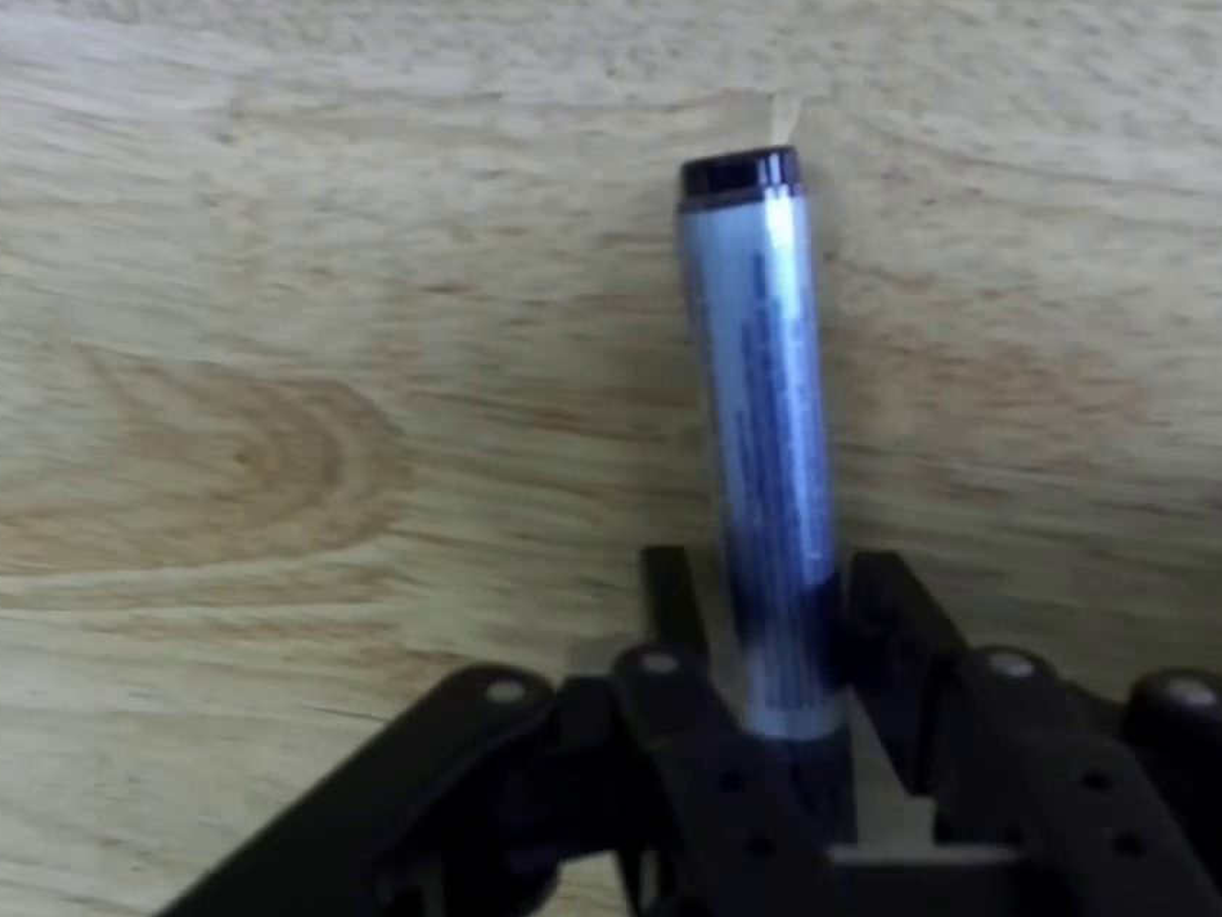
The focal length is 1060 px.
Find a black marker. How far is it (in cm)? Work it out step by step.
Location: (765, 376)
Edges: (722, 502), (831, 492)
Apparent size = √((831 − 722)² + (502 − 492)²) = 109 px
True size ≈ 1.6 cm
Distance from the camera = focal length × true size ÷ apparent size = 1060 × 1.6 ÷ 109 = 15.6 cm
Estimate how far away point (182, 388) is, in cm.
17.6
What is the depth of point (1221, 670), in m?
0.18
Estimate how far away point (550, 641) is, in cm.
18.4
